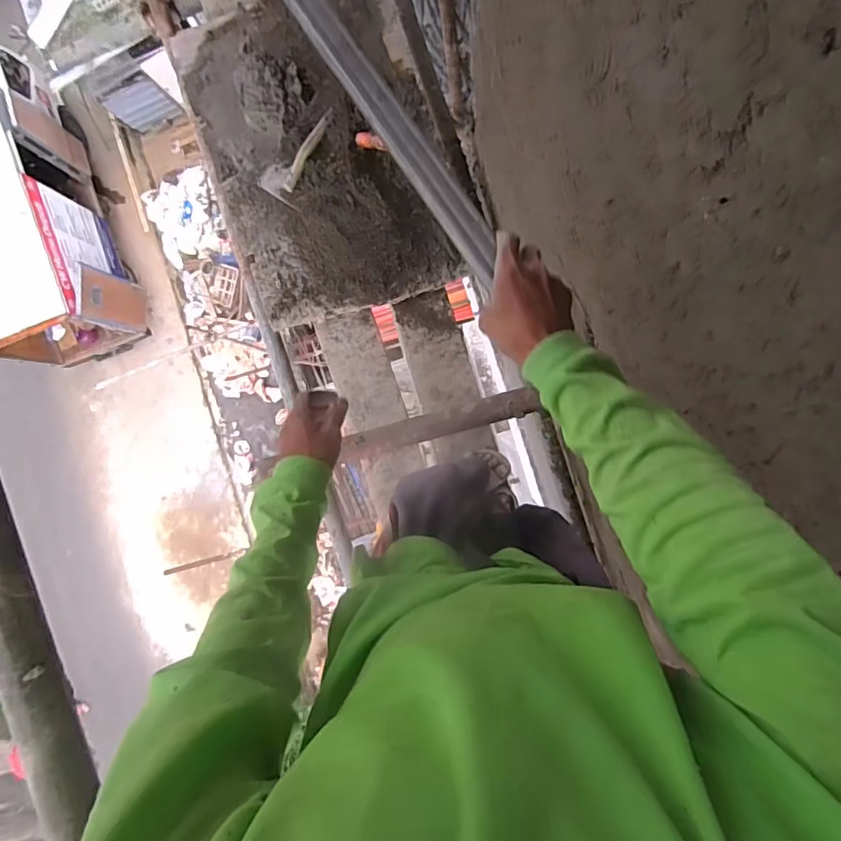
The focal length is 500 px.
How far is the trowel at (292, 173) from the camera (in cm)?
125.0
